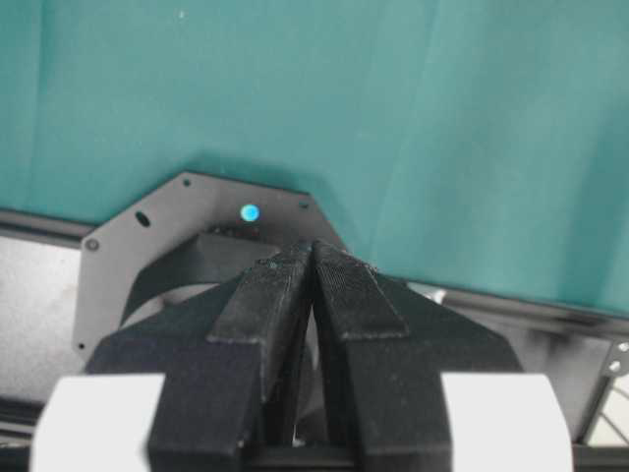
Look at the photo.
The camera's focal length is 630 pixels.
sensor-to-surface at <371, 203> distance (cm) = 43.4
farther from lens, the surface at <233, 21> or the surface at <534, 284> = surface at <534, 284>
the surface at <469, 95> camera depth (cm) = 41.1
